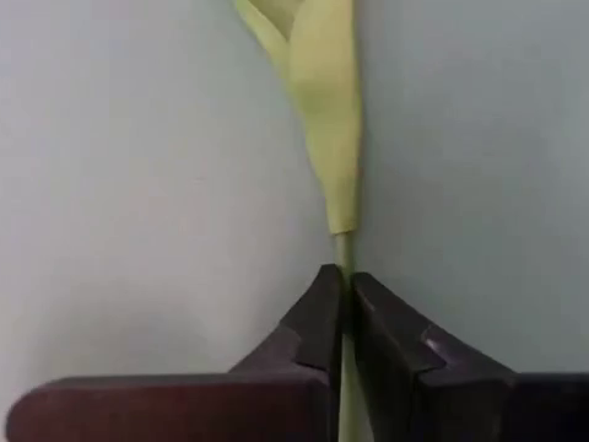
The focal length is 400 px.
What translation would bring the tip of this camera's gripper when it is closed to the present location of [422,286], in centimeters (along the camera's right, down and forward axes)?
(1.5, -0.5, -1.8)

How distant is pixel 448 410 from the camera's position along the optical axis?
0.150 ft

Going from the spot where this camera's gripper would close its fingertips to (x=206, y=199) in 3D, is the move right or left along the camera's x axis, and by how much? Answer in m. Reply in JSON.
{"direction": "left", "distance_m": 0.034}

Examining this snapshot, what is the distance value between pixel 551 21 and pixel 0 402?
6.26 inches

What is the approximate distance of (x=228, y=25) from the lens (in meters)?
0.098

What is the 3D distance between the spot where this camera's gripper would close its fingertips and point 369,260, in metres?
0.021

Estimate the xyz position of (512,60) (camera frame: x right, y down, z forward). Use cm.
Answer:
(5.6, -4.1, 9.9)

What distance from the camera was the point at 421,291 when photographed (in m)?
0.091

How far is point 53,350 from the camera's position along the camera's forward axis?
0.087m

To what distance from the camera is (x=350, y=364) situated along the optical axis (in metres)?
0.093

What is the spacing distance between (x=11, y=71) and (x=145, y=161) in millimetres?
38

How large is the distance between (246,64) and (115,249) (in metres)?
0.053

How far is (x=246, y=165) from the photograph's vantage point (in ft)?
0.307

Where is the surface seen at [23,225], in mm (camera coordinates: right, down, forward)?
(-61, 1, 91)

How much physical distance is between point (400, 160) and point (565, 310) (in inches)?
2.07

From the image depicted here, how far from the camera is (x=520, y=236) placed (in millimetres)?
93

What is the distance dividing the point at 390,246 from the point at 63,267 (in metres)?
0.074

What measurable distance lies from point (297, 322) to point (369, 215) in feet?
0.105

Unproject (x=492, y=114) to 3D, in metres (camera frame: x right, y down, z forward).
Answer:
(0.049, -0.026, 0.097)

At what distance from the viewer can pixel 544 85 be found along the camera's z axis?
0.098 metres

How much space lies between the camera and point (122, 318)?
0.088 meters
